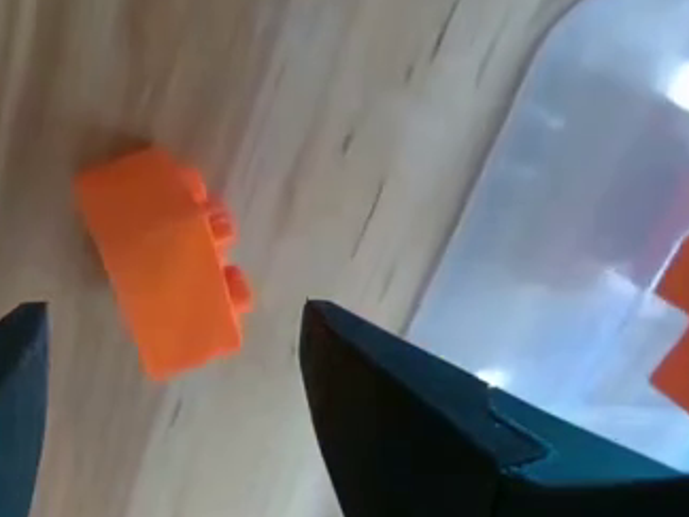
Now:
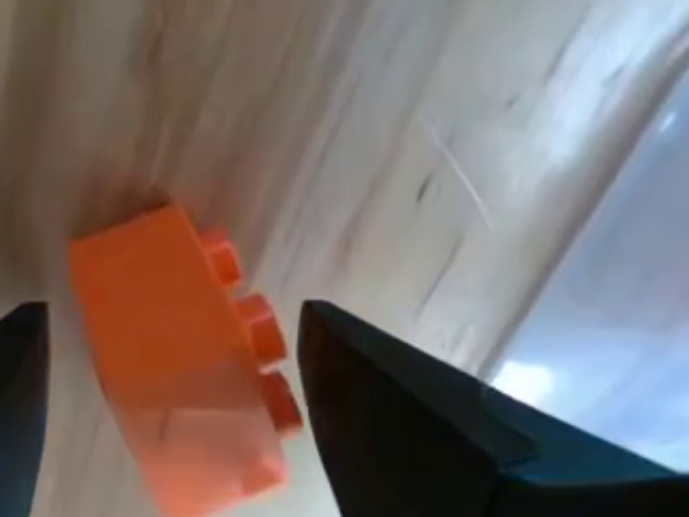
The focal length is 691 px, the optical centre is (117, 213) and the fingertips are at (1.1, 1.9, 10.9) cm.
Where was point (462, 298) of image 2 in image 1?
[389, 239]
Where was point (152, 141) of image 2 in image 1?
[136, 95]
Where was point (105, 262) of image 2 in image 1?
[103, 190]
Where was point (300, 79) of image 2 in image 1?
[245, 51]
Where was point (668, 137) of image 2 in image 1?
[536, 106]
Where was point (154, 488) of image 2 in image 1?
[140, 340]
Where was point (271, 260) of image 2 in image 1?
[232, 196]
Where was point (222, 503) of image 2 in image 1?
[196, 357]
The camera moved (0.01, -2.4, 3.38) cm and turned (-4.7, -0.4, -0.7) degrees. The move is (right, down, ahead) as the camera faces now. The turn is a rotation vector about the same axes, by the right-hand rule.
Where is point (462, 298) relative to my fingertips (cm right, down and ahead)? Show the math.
In image 1: (389, 239)
Lens distortion: small
With the camera's turn undone = (389, 239) rotated by (4.7, 0.4, 0.7) degrees = (395, 186)
Parallax in y = 186 - 298 = -112 px
Pixels from centre = 186 - 213 = -27 px
Depth = (focal length * move down - pixels from centre * move ahead) / parallax = (691 * (-2.4) - (-27) * 3.38) / (-112) = (-1658.4 - (-91.26)) / (-112) = -1567.14 / (-112) = 14.0 cm
Right of the camera = (x - centre x) * depth / focal length = (462 - 117) * 14.0 / 691 = 7.0 cm
Down from the camera = (y - centre y) * depth / focal length = (298 - 213) * 14.0 / 691 = 1.7 cm
Offset = (right, down, depth) - fingertips = (7.0, 1.7, 14.0) - (1.1, 1.9, 10.9) = (5.9, -0.2, 3.1) cm
Would the fingertips close on that exact spot? no
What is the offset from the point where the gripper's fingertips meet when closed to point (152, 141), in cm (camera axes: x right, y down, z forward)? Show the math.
In image 1: (136, 95)
Lens distortion: small
With the camera's turn undone = (136, 95) rotated by (4.7, 0.4, 0.7) degrees = (143, 36)
Parallax in y = 36 - 141 = -105 px
Pixels from centre = 36 - 213 = -177 px
Depth = (focal length * move down - pixels from centre * move ahead) / parallax = (691 * (-2.4) - (-177) * 3.38) / (-105) = (-1658.4 - (-598.26)) / (-105) = -1060.14 / (-105) = 10.1 cm
Right of the camera = (x - centre x) * depth / focal length = (152 - 117) * 10.1 / 691 = 0.5 cm
Down from the camera = (y - centre y) * depth / focal length = (141 - 213) * 10.1 / 691 = -1.1 cm
Offset = (right, down, depth) - fingertips = (0.5, -1.1, 10.1) - (1.1, 1.9, 10.9) = (-0.6, -3.0, -0.8) cm
Would the fingertips close on that exact spot? no
